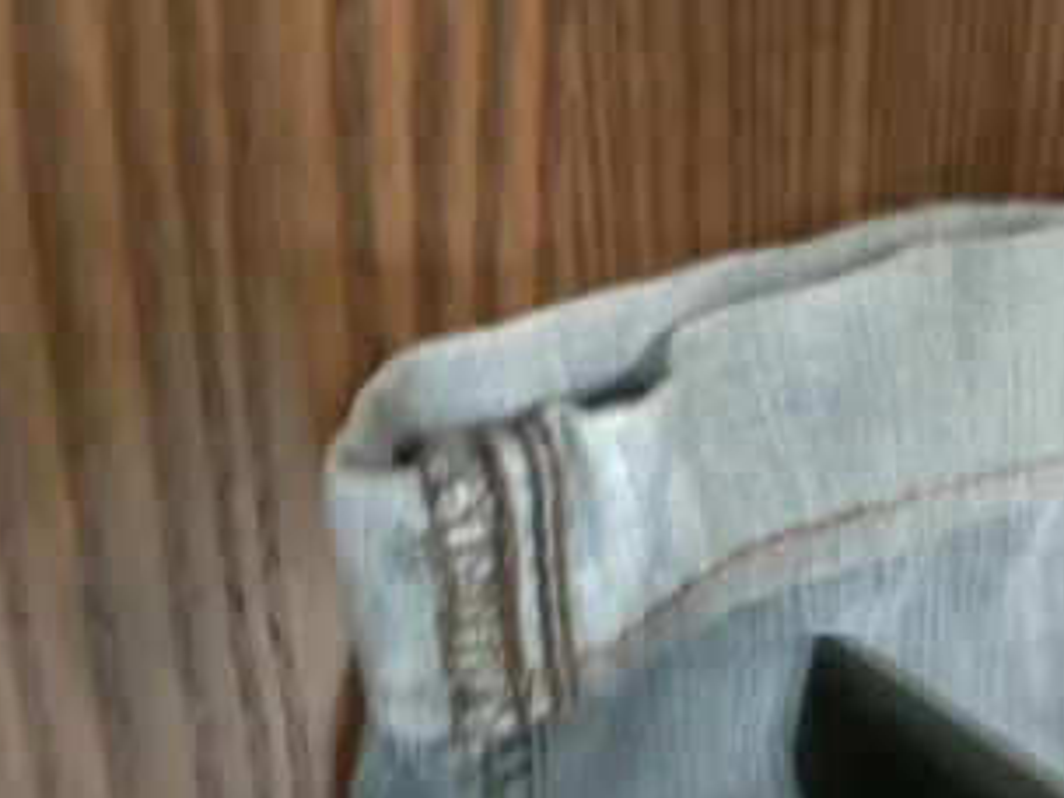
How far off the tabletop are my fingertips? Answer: The tips are 0.019 meters up.
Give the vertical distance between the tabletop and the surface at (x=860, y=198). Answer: It's 0.000 meters up.
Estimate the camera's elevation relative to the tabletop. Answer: The camera is at 0.091 meters.
